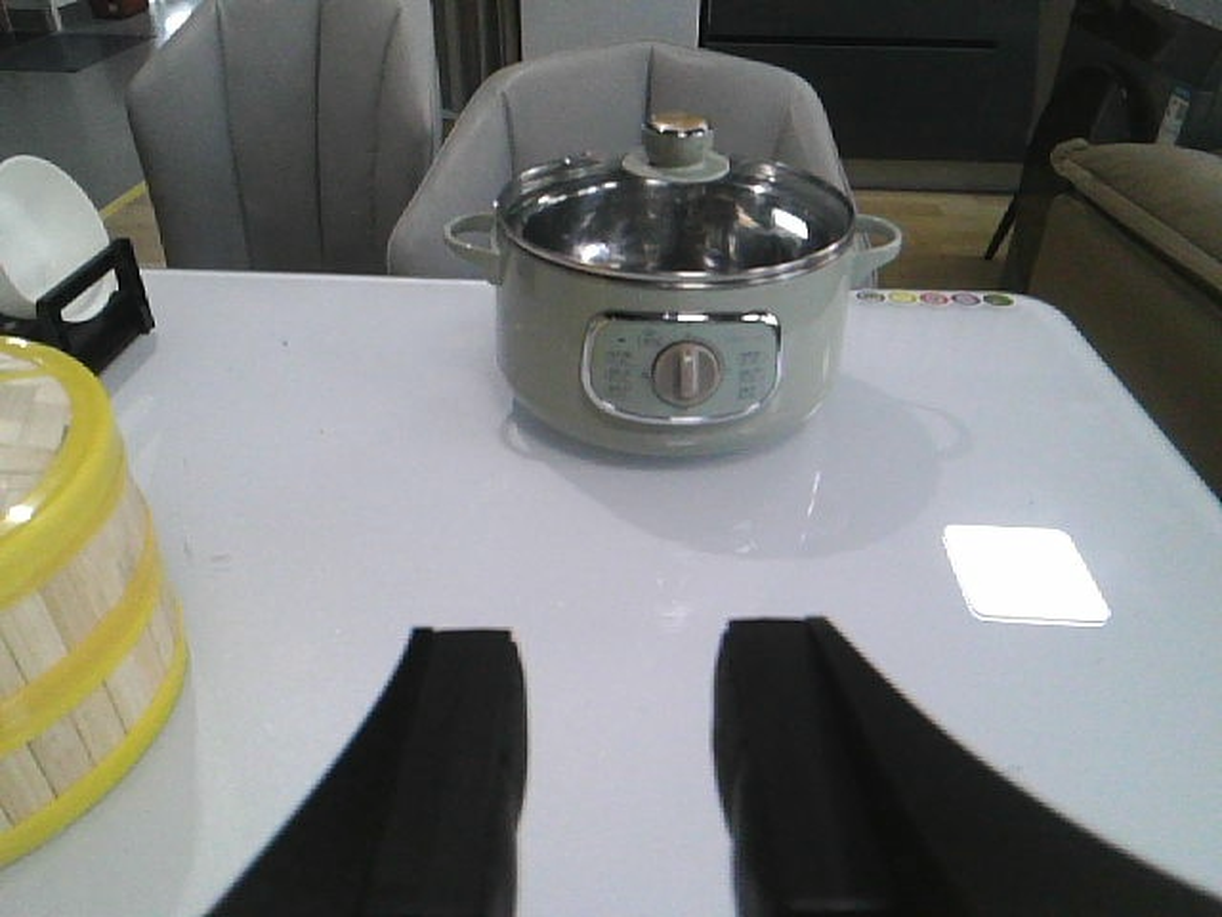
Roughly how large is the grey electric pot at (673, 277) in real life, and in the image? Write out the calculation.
Physical size ≈ 24.9 cm
Edge pixels: (495, 206), (830, 376)
Apparent size = √((830 - 495)² + (376 - 206)²) = 376 px
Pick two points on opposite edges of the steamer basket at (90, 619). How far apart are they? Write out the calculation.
Physical size ≈ 18.4 cm
Edge pixels: (93, 377), (93, 803)
Apparent size = 803 - 377 = 426 px
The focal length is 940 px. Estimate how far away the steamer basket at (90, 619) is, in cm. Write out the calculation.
Distance from the camera = focal length × physical size / apparent size = 940 × 18.4 / 426 = 40.6 cm
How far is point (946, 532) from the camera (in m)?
0.58
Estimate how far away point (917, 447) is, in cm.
65.1
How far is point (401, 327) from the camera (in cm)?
78.3
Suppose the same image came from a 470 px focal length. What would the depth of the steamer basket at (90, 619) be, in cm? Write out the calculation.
Distance from the camera = focal length × physical size / apparent size = 470 × 18.4 / 426 = 20.3 cm
